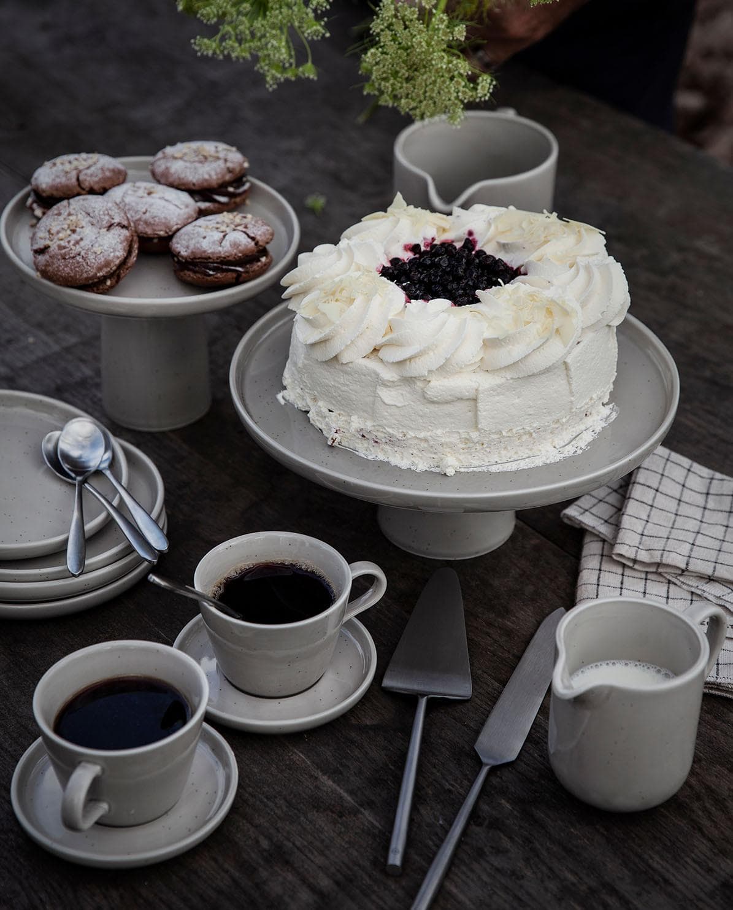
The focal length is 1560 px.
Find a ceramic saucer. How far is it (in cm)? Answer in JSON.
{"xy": [137, 838], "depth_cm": 87.9}
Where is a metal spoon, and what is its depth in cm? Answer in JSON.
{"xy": [78, 467], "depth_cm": 106.7}
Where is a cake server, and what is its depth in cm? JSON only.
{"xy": [429, 678], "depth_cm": 97.8}
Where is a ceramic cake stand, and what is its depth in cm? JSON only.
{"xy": [465, 493], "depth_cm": 97.3}
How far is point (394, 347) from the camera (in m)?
1.011
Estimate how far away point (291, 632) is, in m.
0.910
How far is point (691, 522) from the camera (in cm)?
110.4
